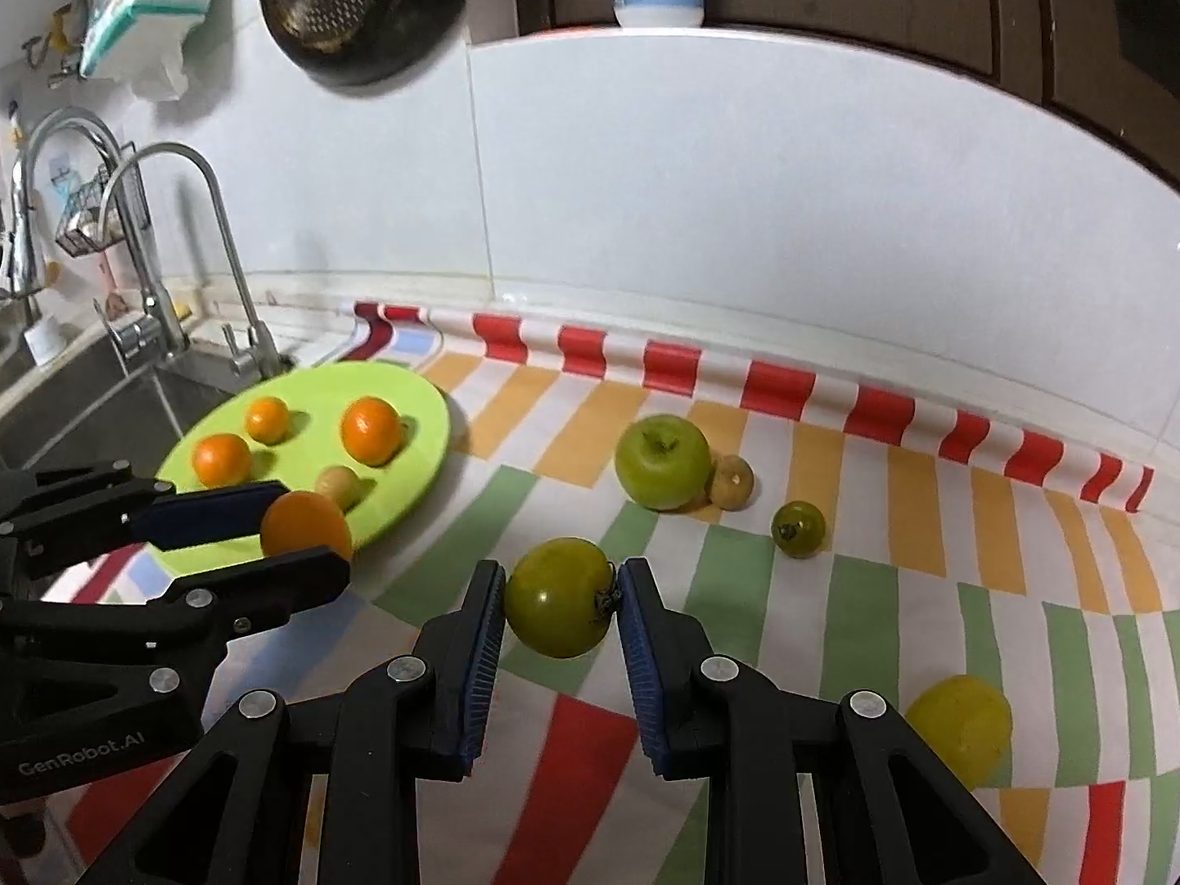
[request] If the wrist rolled 180 degrees so the camera is upside down, would the orange at 304,522 show up to the right or left of the green tomato at 558,598?
[reply] right
[request] To shrink the gap between the green tomato at 558,598 and the orange at 304,522, which way in the picture should the green tomato at 558,598 be slid, left or right?
[reply] left
